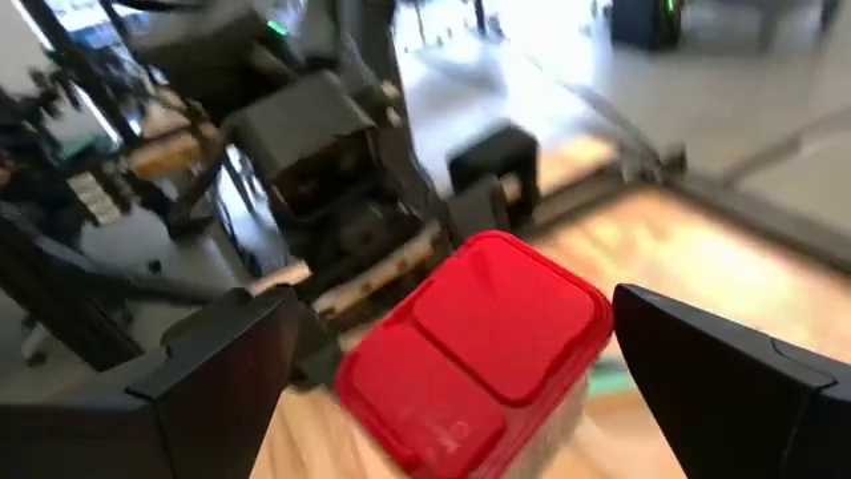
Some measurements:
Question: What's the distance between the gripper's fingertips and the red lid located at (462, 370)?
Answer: Approx. 0.016 meters

